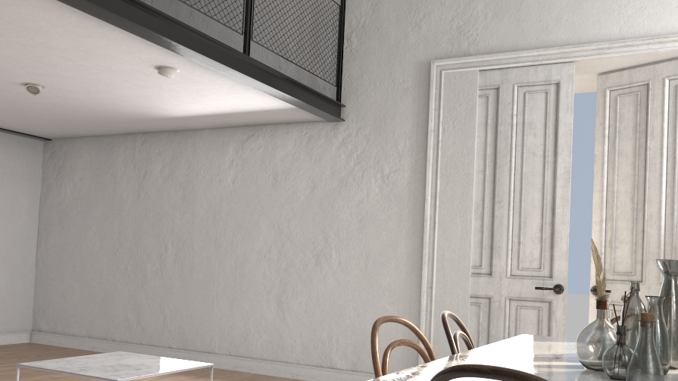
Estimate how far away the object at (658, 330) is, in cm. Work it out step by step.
Endpoints: (654, 295), (665, 374)
Actual span ≈ 26.3 cm
Span in the image = √((665 − 654)² + (374 − 295)²) = 80 px
Focal length ≈ 670 px
Distance = focal length × actual span / span in the image = 670 × 26.3 / 80 = 220.3 cm
